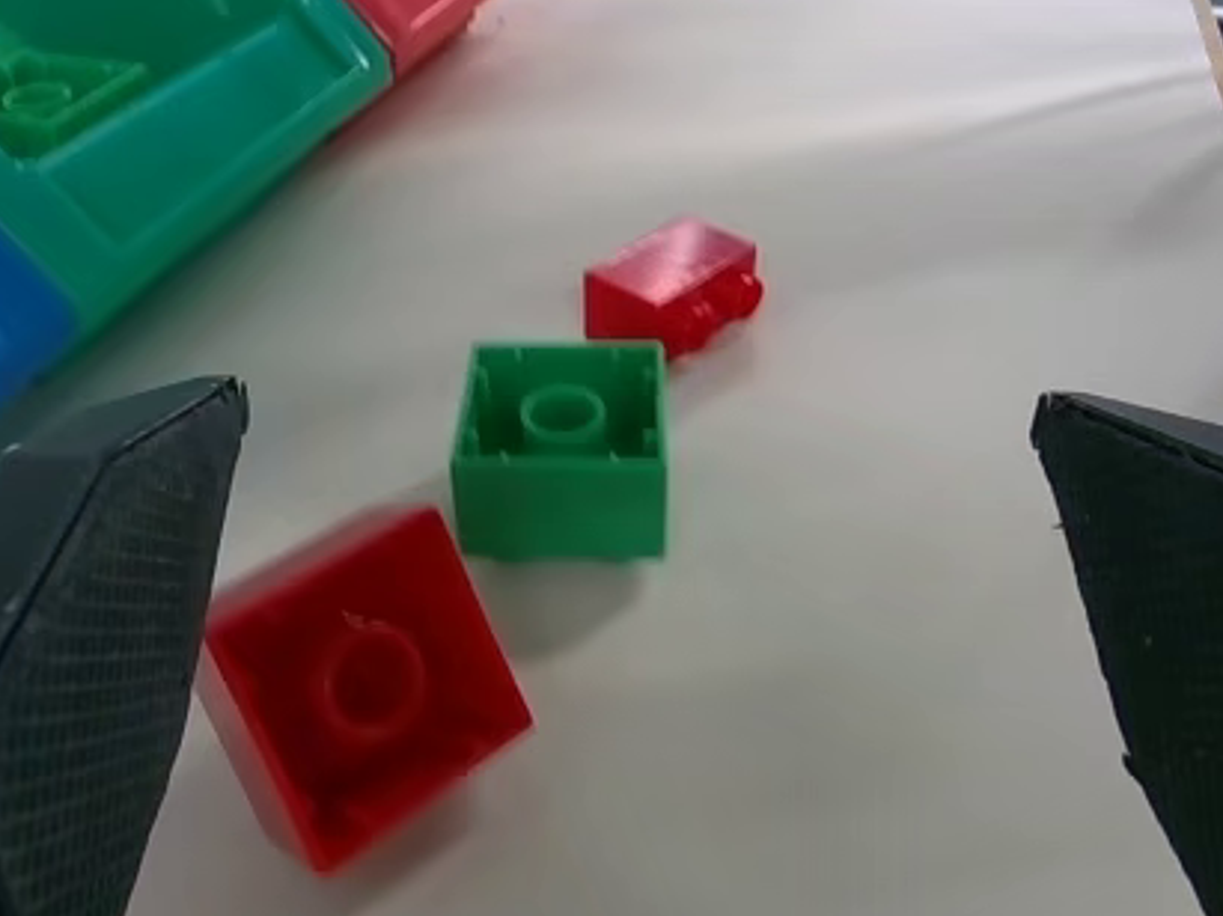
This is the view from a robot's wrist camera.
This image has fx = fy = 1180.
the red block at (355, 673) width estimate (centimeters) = 3.5
